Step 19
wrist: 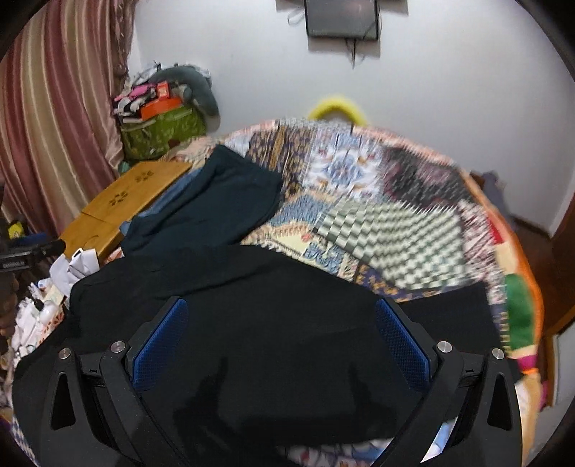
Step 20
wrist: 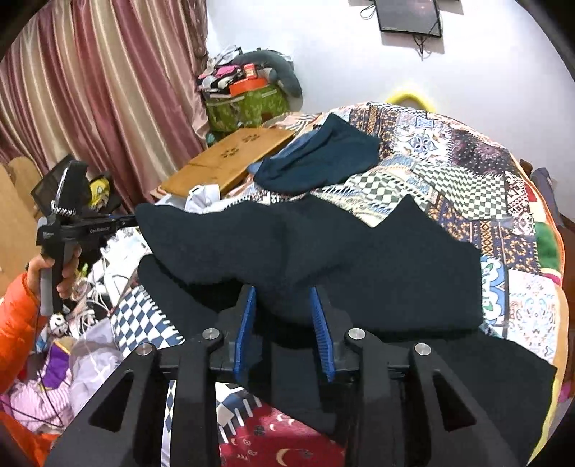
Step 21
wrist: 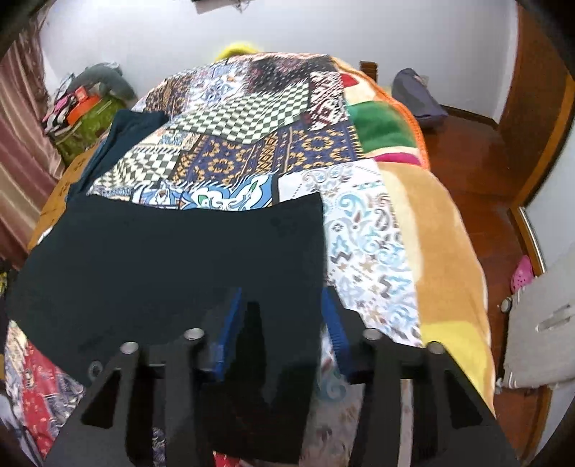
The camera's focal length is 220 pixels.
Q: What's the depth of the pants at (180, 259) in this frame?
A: 17.9 centimeters
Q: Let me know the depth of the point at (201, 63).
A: 108.9 centimeters
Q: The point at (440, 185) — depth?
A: 18.2 centimeters
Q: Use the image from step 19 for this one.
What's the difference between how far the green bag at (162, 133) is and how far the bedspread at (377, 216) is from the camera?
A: 81.4 centimeters
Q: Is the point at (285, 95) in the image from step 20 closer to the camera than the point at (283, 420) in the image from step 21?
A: no
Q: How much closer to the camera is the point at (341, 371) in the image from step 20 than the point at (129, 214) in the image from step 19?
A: 46.1 centimeters
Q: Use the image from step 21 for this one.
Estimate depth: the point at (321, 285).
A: 14.2 centimeters
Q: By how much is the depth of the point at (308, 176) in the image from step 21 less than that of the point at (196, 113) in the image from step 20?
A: 138.7 centimeters
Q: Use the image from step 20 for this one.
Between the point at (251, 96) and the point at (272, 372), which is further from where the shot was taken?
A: the point at (251, 96)
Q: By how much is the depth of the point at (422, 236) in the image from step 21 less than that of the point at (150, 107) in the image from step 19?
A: 91.9 centimeters
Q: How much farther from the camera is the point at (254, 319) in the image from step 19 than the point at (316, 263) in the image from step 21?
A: 4.3 centimeters
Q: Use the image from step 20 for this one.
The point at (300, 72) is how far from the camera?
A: 139.7 centimeters
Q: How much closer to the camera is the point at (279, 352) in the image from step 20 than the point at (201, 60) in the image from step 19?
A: 100.3 centimeters
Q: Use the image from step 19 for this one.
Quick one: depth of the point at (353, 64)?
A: 93.5 centimeters
